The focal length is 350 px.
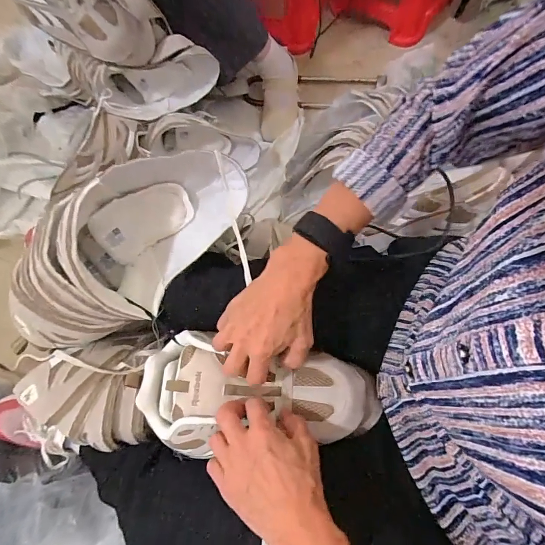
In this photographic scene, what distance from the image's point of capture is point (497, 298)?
19.5cm

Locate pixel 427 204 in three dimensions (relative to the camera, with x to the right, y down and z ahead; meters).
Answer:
(0.239, -0.105, 0.538)

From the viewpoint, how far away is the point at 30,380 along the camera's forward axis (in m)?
0.448

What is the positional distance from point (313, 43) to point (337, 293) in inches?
37.73

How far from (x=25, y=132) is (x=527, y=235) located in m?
1.153

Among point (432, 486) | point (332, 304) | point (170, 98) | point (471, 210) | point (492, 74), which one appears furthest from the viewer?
point (170, 98)

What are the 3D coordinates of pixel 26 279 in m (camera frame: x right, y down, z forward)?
(-0.307, 0.009, 0.435)

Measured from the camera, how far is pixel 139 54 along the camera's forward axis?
0.655m

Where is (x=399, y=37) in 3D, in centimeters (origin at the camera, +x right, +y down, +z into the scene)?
(40.3, -74.7, 110.6)

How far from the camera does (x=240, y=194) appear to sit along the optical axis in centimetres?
47.4

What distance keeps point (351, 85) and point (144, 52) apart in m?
0.613

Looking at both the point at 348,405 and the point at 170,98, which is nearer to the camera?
the point at 348,405

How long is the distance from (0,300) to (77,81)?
1.750 ft

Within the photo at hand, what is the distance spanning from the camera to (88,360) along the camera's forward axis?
459 mm

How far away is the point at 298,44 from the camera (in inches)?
40.75

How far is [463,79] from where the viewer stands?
0.265 metres

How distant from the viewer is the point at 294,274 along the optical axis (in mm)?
324

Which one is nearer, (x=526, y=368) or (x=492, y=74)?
(x=526, y=368)

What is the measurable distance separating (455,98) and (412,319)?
20.0 centimetres

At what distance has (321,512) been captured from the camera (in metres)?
0.273

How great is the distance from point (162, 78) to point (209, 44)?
0.546 ft

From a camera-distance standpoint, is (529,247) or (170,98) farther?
(170,98)

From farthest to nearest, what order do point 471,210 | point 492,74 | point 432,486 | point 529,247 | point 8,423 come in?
point 8,423 > point 471,210 > point 432,486 > point 492,74 > point 529,247
